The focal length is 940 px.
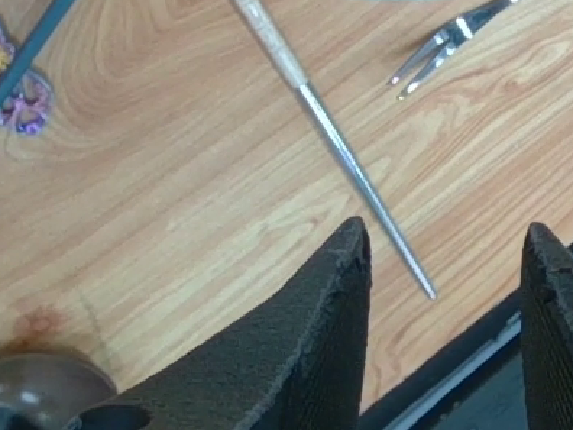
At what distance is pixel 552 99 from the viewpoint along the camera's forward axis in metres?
0.35

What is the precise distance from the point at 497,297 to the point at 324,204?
0.09 meters

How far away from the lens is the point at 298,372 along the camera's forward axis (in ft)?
0.29

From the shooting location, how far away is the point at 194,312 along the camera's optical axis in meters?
0.35

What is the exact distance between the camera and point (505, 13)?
33.0 centimetres

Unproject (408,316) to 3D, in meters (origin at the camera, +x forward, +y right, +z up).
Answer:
(0.374, 0.049, -0.040)

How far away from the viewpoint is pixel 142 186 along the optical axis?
0.33 metres

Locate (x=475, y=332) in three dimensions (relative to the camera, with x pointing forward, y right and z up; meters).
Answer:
(0.385, 0.078, -0.048)

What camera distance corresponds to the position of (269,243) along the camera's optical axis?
0.35 meters

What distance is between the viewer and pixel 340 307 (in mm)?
108

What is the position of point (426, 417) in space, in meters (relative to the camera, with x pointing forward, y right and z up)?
(0.399, 0.060, -0.084)

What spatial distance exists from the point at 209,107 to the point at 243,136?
16 mm

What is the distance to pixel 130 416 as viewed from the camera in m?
0.08

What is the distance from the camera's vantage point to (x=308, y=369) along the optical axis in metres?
0.09
